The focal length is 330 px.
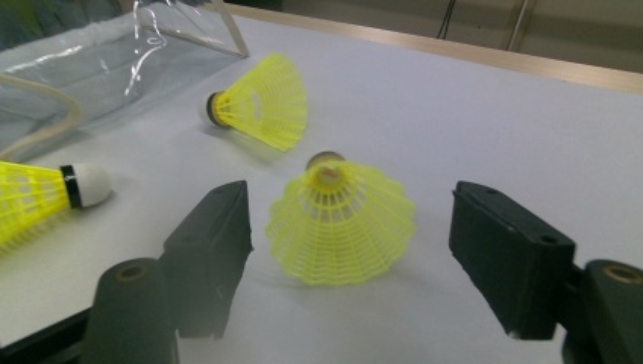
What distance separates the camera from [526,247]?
0.070 m

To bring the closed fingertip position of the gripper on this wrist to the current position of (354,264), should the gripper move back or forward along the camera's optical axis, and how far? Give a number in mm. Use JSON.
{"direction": "forward", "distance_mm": 55}

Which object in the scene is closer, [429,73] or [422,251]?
[422,251]

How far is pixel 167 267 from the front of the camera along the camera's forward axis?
6.9 centimetres

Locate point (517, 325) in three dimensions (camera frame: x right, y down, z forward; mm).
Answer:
(45, 33, 74)

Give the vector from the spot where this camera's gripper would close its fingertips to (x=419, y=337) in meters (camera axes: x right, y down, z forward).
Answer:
(0.033, 0.061, 0.029)

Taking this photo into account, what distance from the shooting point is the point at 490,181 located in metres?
0.208

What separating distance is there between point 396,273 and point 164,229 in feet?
0.434

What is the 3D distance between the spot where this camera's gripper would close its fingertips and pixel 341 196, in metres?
0.076

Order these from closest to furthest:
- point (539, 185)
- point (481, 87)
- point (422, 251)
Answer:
1. point (422, 251)
2. point (539, 185)
3. point (481, 87)

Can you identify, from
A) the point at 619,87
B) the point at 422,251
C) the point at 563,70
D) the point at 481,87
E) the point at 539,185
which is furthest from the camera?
the point at 563,70

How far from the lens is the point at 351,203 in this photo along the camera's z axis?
0.186 meters

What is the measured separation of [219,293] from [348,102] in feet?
0.777

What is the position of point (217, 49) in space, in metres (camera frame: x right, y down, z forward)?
(-0.119, -0.152, 0.378)

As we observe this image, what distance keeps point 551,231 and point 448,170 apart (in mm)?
150

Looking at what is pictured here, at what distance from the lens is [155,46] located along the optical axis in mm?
401

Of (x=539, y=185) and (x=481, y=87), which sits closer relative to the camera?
(x=539, y=185)

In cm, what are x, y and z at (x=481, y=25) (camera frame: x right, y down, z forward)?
(62.0, -60.5, 126.6)

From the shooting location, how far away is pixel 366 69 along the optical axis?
0.332 metres

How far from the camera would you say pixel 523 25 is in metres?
1.197

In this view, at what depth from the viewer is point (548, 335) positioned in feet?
0.241

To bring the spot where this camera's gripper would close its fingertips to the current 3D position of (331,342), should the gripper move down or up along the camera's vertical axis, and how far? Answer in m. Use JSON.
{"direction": "down", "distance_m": 0.063}

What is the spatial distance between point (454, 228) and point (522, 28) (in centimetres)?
142.8

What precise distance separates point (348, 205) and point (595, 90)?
258 mm

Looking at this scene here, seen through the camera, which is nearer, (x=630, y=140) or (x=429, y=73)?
(x=630, y=140)

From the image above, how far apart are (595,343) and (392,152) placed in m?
0.181

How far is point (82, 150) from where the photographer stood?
9.88 inches
